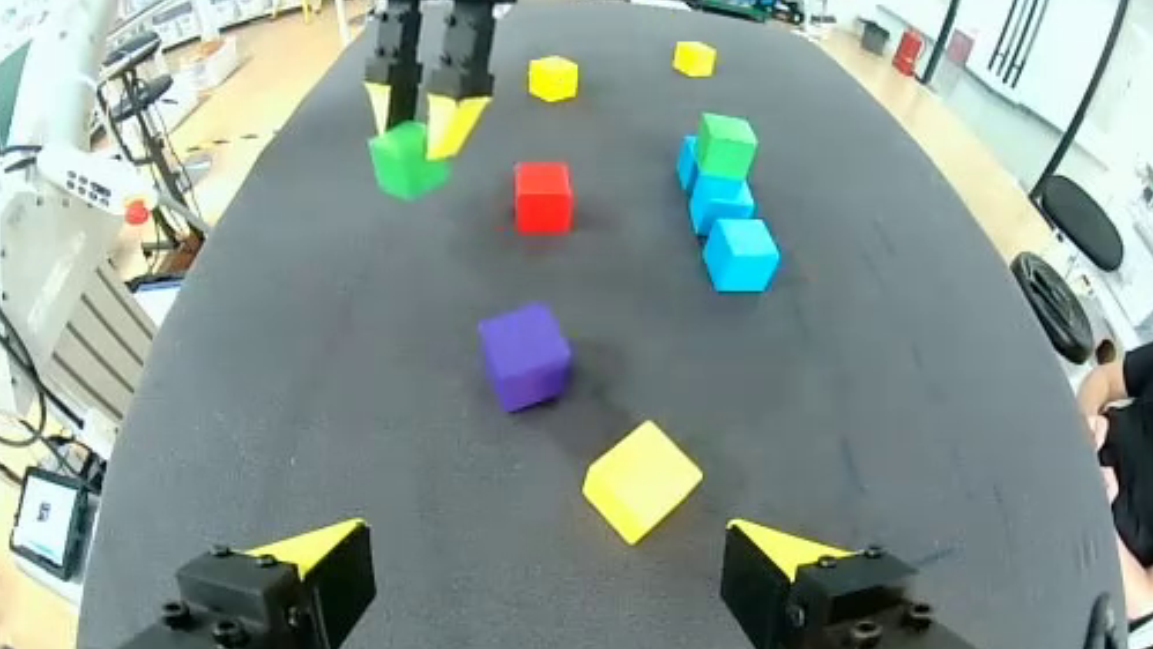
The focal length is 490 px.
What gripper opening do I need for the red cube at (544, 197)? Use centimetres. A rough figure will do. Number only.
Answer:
3
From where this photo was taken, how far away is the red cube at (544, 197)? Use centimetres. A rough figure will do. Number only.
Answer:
25
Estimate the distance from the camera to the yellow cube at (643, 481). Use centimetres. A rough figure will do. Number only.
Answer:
16
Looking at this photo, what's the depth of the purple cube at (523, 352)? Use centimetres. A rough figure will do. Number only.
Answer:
19
